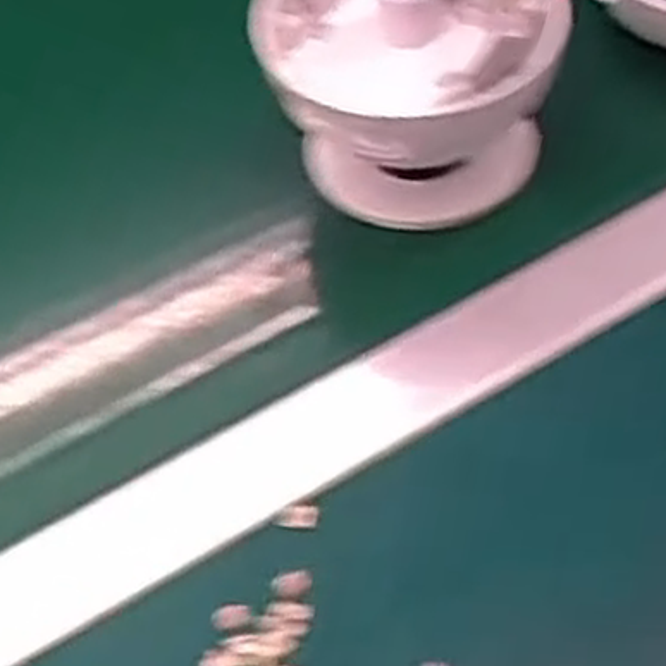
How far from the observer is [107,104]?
67.6cm

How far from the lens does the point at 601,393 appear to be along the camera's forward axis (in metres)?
0.500

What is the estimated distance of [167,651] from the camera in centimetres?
44.7

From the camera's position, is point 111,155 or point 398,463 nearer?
point 398,463

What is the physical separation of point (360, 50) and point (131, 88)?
0.514 feet

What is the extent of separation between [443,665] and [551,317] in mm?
156

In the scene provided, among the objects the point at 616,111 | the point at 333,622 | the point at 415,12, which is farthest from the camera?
the point at 616,111

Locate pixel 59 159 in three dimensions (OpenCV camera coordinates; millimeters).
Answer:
(-139, -89, 711)

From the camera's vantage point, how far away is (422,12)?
1.744ft

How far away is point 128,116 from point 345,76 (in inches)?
6.48

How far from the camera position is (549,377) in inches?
20.04

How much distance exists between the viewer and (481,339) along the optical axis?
53.0 centimetres

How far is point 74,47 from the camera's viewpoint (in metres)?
0.644

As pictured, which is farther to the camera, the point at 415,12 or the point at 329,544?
the point at 415,12

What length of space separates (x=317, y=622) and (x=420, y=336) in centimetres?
12.7

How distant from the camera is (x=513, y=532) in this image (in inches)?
18.51

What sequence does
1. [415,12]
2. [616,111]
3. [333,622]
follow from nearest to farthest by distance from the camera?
[333,622] < [415,12] < [616,111]

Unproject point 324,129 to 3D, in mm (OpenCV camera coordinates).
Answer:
(-3, -80, 545)

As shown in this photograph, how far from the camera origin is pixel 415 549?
0.469 m

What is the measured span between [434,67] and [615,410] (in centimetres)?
15.7

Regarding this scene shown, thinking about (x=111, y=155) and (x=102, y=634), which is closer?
(x=102, y=634)

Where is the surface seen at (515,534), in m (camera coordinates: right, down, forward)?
(0.063, 0.069, 0.470)

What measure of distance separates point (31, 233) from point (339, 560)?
359mm
